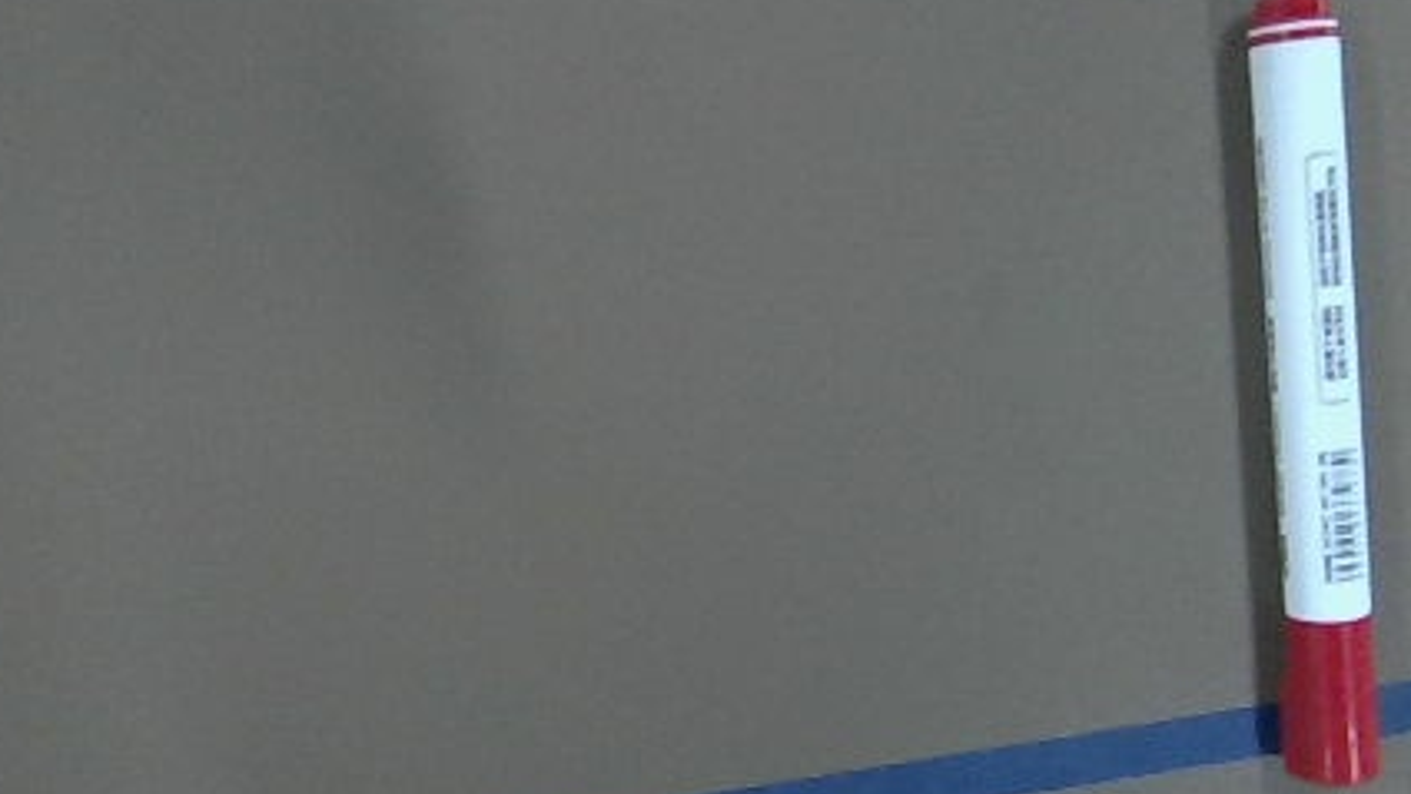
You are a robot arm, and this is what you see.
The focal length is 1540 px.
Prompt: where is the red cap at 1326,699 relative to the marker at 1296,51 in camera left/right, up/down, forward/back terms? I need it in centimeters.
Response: 1.0 centimetres to the right / 12.0 centimetres down / 1.3 centimetres forward

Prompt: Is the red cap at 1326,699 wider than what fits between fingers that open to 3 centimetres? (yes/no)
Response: no

